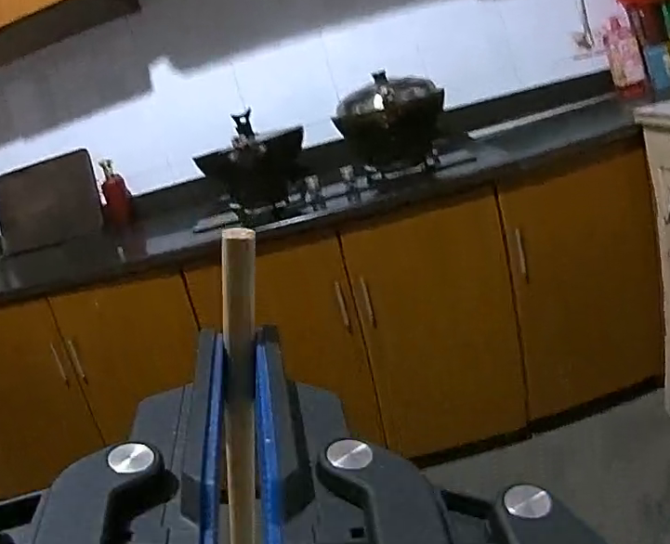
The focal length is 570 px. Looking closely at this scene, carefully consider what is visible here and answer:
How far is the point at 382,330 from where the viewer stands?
1.371 metres

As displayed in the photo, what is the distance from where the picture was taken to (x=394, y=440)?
57.99 inches

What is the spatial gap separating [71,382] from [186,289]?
0.446 metres

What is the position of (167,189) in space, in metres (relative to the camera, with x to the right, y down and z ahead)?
(-0.550, -0.269, 1.825)

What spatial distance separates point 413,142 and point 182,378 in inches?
33.82

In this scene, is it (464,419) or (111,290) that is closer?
(111,290)

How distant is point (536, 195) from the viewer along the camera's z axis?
4.185 feet

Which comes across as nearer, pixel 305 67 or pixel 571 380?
pixel 571 380

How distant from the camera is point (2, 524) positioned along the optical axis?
63mm

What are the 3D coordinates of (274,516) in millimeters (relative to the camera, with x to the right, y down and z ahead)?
(-7, 33, 71)

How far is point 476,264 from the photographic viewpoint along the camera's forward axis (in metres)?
1.324

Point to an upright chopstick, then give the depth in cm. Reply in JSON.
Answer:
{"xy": [241, 388], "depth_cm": 11.7}

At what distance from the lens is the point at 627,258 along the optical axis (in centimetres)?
131.9

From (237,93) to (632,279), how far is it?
4.275 feet

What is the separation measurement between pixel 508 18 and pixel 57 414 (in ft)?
6.039

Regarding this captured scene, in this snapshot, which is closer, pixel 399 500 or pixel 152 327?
pixel 399 500

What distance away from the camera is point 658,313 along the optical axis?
1.369 meters

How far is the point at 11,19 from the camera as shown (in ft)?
4.360
